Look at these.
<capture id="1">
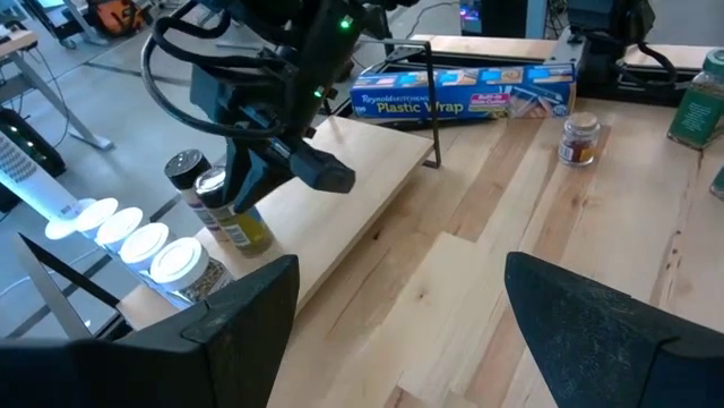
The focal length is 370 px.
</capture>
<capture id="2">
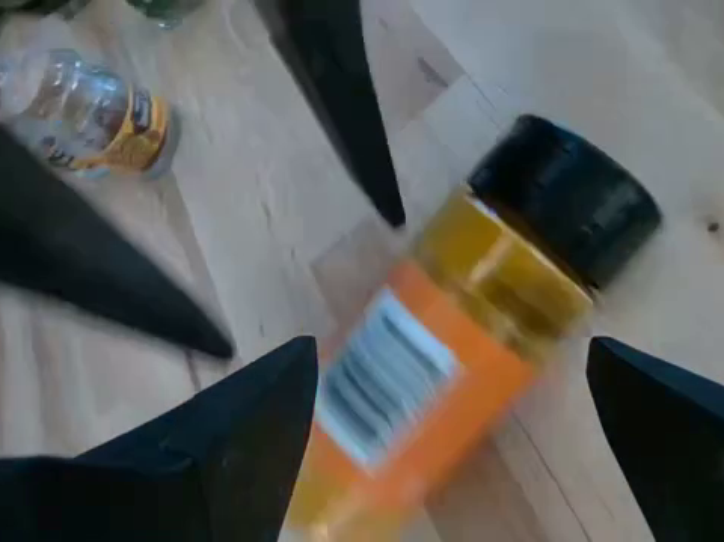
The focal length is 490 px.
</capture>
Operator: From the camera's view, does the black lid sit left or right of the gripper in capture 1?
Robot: Left.
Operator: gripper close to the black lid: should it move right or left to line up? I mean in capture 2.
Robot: Right.
